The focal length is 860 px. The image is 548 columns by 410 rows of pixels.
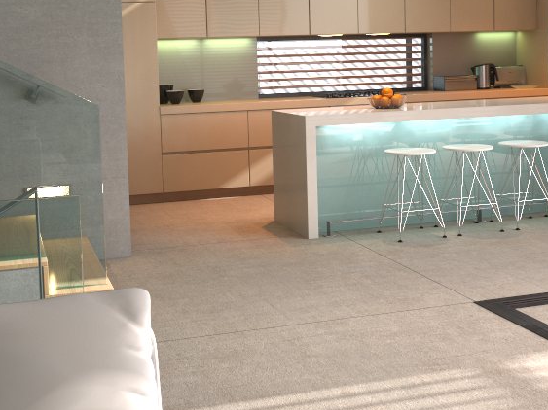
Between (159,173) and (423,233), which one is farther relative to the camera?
(159,173)

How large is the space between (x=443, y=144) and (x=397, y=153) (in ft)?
2.50

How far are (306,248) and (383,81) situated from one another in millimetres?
3833

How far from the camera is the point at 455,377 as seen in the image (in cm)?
363

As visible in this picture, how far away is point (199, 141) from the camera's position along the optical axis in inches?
316

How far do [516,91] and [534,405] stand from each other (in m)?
6.18

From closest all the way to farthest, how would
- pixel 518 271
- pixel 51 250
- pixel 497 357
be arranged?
pixel 51 250
pixel 497 357
pixel 518 271

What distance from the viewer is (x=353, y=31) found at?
338 inches

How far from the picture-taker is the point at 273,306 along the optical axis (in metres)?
4.68

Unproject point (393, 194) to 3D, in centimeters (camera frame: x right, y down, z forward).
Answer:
(92, -8, 665)

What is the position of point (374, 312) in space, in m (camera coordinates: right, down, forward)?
(0.52, 0.55, 4.53)

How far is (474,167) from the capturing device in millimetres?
6832

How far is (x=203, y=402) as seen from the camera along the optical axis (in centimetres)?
344

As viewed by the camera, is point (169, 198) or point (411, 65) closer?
point (169, 198)

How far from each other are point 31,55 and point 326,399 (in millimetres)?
3227

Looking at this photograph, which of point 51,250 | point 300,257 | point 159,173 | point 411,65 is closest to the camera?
point 51,250

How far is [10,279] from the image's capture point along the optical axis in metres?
2.31

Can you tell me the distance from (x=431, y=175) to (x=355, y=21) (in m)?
2.48

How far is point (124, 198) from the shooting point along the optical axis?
584cm

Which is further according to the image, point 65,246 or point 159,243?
point 159,243

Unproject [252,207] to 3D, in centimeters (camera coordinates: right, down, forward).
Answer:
(-19, 2, 767)

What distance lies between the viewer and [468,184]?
6.84 metres

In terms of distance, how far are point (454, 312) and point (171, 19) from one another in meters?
4.59
